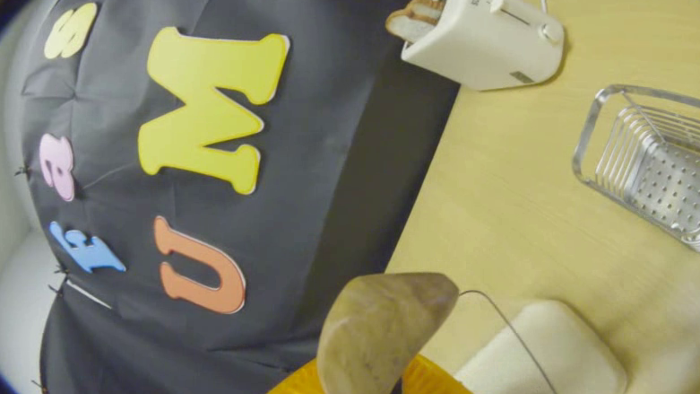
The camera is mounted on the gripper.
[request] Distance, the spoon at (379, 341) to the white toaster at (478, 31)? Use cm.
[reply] ~35.6 cm
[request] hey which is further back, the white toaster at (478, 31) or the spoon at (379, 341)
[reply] the white toaster
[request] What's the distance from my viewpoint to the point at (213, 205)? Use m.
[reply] ~0.634 m
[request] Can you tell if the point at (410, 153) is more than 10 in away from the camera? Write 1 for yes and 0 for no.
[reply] 1
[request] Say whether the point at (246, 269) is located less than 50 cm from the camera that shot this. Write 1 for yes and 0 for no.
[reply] 0
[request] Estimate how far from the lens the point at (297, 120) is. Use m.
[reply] ~0.539 m
